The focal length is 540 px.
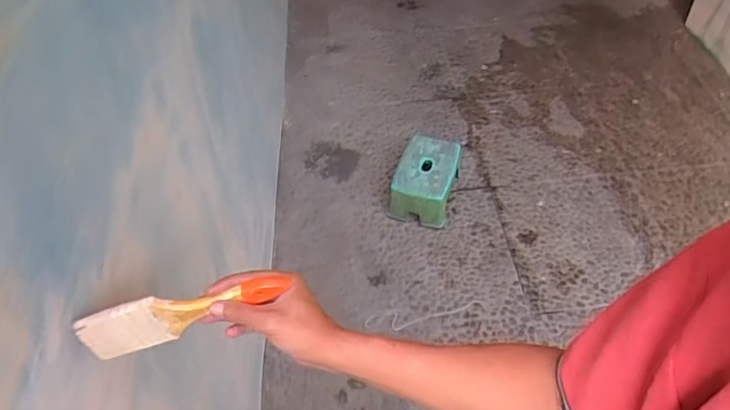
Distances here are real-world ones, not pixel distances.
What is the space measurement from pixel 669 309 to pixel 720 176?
6.129 feet

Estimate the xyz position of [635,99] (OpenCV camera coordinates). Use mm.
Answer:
(1064, -417, 2143)

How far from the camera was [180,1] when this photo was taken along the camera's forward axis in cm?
103.7

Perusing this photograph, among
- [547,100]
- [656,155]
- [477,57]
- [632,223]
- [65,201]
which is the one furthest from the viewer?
[477,57]

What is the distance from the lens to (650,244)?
170.1 centimetres

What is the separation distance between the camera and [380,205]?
1.904 m

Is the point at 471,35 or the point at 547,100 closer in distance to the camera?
the point at 547,100

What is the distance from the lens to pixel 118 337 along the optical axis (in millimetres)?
550

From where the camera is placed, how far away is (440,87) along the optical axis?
2.264m

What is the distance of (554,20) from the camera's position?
7.908 feet

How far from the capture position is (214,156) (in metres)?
1.147

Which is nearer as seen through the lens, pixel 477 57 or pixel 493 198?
pixel 493 198

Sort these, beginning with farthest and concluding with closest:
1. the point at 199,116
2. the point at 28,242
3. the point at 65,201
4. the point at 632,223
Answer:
1. the point at 632,223
2. the point at 199,116
3. the point at 65,201
4. the point at 28,242

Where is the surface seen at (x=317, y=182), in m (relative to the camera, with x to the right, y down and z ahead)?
(-0.168, -0.079, 1.942)

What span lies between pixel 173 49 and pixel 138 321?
570 mm

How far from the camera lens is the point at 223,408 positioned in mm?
1066

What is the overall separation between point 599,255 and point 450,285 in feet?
1.601

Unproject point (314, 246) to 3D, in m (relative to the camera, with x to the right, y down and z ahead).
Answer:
(-0.171, 0.139, 1.838)

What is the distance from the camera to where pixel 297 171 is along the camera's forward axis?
198.8 cm

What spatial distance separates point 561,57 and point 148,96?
1930mm

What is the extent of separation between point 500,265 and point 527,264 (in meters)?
0.084

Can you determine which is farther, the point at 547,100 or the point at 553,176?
the point at 547,100

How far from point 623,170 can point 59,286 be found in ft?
6.018
